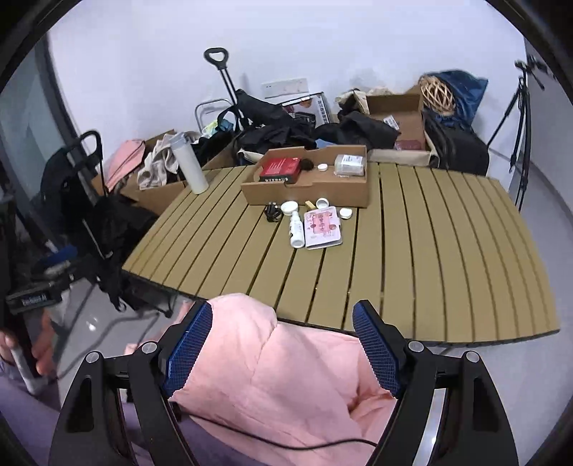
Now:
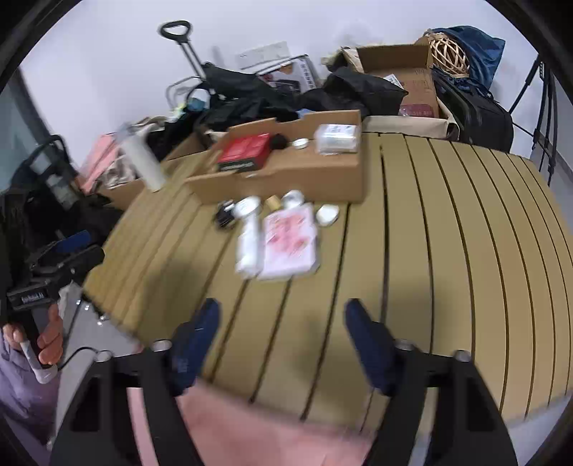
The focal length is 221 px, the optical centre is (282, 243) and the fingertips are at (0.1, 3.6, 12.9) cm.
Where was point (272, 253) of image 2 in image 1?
[313, 233]
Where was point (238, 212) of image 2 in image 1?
[283, 210]
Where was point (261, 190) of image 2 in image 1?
[298, 196]
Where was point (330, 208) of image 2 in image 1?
[347, 209]
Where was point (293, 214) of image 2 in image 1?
[324, 211]
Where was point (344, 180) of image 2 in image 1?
[356, 193]
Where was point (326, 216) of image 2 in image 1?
[345, 213]
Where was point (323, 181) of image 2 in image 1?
[343, 192]
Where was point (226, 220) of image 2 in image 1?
[276, 214]
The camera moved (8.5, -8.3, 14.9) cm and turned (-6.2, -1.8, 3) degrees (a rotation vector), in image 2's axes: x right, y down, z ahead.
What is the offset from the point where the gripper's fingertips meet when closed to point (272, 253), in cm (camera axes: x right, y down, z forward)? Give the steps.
Match in image 1: (313, 233)
Lens distortion: small
Without the rotation = (313, 233) rotated by (6.2, 1.8, -3) degrees = (319, 207)
Disparity in x = 319 - 272 = 47 px
Pixels from centre = 319 - 282 = 37 px
Depth = (focal length · move right - pixels from centre · move ahead) / disparity = (221 · 8.5 - 37 · 14.9) / 47 = (1878.5 - 551.3) / 47 = 1327.2 / 47 = 28.2 cm
Right of the camera = (x - centre x) · depth / focal length = (272 - 282) · 28.2 / 221 = -1.3 cm
Down from the camera = (y - centre y) · depth / focal length = (253 - 243) · 28.2 / 221 = 1.3 cm
From the fingertips = (right, down, depth) - fingertips = (-1.3, 1.3, 28.2) - (0.1, 3.6, 12.9) = (-1.4, -2.3, 15.3) cm
Between the fingers? no
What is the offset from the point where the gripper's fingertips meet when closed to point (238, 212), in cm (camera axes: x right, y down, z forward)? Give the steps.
Match in image 1: (283, 210)
Lens distortion: small
Without the rotation = (283, 210) rotated by (6.2, 1.8, -3) degrees = (288, 185)
Disparity in x = 288 - 238 = 50 px
Pixels from centre = 288 - 282 = 6 px
Depth = (focal length · move right - pixels from centre · move ahead) / disparity = (221 · 8.5 - 6 · 14.9) / 50 = (1878.5 - 89.4) / 50 = 1789.1 / 50 = 35.8 cm
Right of the camera ≈ -7.3 cm
Down from the camera ≈ -5.1 cm
From the fingertips = (right, down, depth) - fingertips = (-7.3, -5.1, 35.8) - (0.1, 3.6, 12.9) = (-7.4, -8.7, 22.9) cm
Between the fingers? no
